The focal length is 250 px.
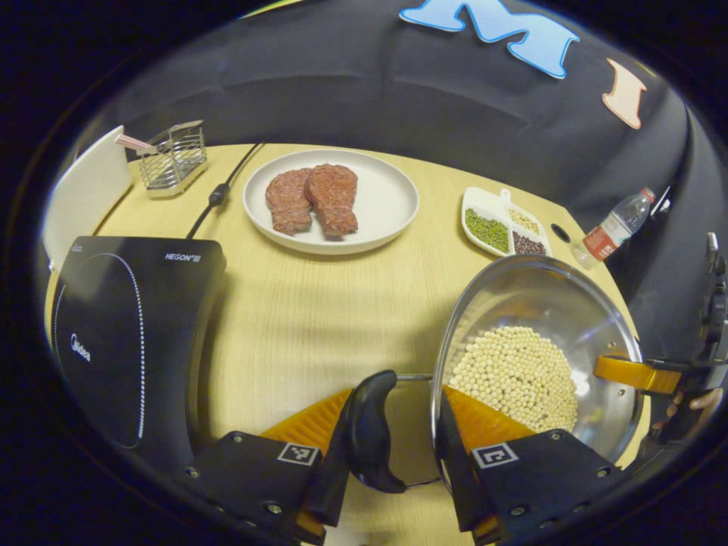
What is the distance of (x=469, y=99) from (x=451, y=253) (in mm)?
379

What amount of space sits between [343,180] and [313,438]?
30.0cm

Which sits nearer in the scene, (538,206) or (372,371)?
(372,371)

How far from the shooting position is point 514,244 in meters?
0.302

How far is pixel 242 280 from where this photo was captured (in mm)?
206

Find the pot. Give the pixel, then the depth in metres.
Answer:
[560,303], 0.205 metres

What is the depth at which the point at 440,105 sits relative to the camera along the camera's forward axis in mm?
349

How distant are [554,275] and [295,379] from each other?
269 mm

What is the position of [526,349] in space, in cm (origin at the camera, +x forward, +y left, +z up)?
(20.1, -16.8, -9.2)

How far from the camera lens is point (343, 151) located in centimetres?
33.5

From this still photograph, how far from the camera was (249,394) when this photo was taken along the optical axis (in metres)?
0.146

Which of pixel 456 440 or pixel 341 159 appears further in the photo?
pixel 341 159

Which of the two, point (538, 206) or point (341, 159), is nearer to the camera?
point (341, 159)

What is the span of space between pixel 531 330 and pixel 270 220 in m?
0.320

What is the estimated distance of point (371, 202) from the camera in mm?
302

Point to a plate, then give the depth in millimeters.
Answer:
[387,204], 304 millimeters

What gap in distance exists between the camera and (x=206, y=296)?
14.1cm

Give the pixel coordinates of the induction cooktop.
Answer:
[127, 333]

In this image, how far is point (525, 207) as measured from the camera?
0.432 metres

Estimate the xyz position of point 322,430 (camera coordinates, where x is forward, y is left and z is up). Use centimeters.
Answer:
(9.0, 2.3, -8.3)
